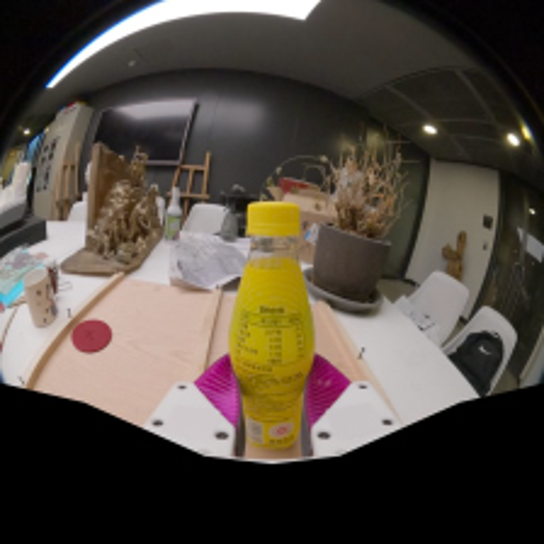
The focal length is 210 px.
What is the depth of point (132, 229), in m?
0.59
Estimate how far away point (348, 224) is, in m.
0.58
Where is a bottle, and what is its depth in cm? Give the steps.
Pixel: (270, 336)
Opposite edges: (231, 325), (312, 325)
Size in pixels = 312 - 231 = 81 px
Real size ~ 4.5 cm
Distance from the camera = focal length * real size / size in pixels = 210 * 4.5 / 81 = 11.7 cm
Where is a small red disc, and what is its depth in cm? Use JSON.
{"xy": [100, 336], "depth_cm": 26.1}
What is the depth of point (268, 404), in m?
0.12
